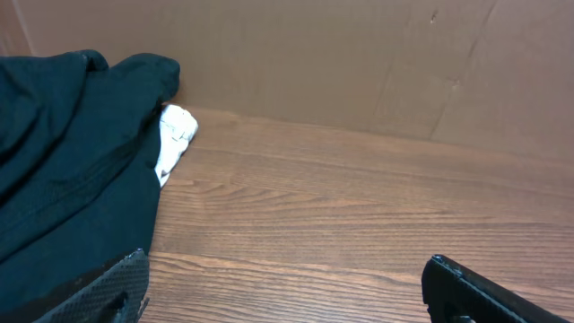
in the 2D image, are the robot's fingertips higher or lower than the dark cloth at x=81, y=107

lower

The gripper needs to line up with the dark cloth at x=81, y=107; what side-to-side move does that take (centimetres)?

left: 24.1 centimetres

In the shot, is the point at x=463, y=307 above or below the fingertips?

below

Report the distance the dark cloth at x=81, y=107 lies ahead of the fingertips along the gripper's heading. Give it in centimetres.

25.8 centimetres

